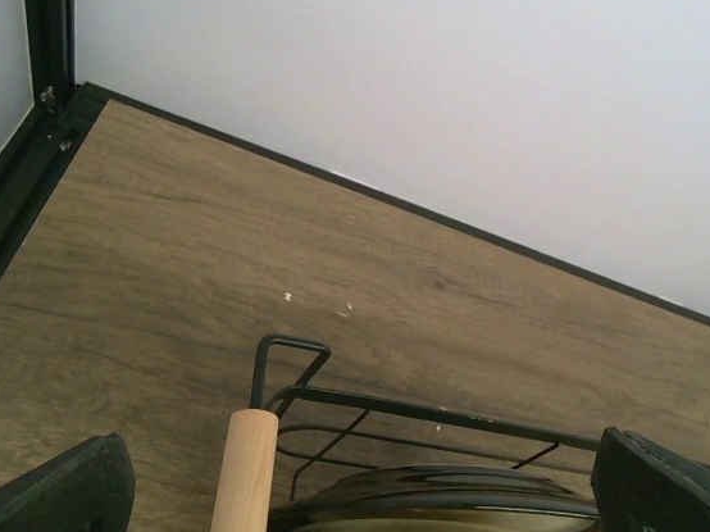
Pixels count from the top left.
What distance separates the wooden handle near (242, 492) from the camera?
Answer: 17.1 centimetres
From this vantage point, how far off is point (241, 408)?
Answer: 38.7 centimetres
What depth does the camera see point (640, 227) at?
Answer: 64.9 centimetres
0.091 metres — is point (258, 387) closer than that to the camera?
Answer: No
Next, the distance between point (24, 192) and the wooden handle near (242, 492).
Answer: 38.0 centimetres
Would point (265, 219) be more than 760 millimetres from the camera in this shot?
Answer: No
